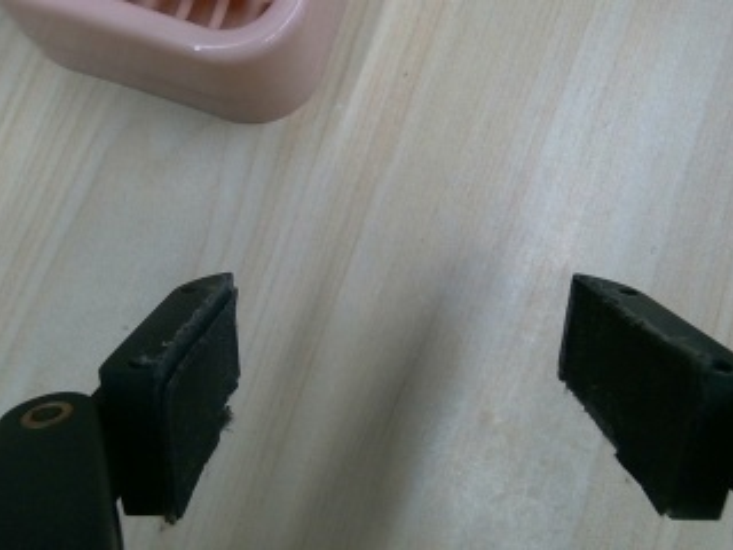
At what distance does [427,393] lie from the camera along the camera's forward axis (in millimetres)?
137

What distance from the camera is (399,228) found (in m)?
0.139

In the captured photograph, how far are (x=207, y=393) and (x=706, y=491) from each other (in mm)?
75

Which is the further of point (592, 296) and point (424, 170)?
point (424, 170)

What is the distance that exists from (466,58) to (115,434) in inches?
5.08

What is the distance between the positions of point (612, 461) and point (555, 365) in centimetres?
3.1

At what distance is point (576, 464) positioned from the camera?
138 millimetres

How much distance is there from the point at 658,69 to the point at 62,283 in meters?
0.179

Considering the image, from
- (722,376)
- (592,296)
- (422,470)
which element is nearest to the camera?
(722,376)

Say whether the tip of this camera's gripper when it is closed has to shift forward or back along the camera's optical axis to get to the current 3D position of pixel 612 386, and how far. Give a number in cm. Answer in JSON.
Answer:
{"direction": "back", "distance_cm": 3.0}

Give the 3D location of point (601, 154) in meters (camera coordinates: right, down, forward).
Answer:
(0.067, -0.034, 0.143)

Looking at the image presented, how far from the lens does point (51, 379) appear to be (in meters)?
0.132

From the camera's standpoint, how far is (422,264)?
0.454 feet

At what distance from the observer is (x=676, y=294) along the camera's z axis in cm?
14.2

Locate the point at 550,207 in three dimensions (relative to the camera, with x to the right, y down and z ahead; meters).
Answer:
(0.052, -0.019, 0.141)

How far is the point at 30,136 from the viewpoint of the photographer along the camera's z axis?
135 mm

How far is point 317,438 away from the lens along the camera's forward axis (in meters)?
0.134

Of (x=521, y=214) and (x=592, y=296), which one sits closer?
(x=592, y=296)

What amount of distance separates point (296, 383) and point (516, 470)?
0.065m

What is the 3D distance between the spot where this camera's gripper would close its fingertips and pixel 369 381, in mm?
32

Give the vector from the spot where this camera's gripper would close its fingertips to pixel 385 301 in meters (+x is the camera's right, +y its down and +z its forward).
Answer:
(-0.002, 0.000, 0.024)

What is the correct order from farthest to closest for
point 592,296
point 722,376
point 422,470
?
point 422,470, point 592,296, point 722,376

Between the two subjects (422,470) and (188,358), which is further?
(422,470)

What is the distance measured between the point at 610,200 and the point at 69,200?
151 mm

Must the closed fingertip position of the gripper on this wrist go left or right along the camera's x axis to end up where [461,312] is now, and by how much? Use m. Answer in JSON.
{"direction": "right", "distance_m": 0.019}

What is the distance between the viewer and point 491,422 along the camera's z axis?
137mm

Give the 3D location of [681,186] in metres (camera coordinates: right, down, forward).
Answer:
(0.090, -0.025, 0.143)
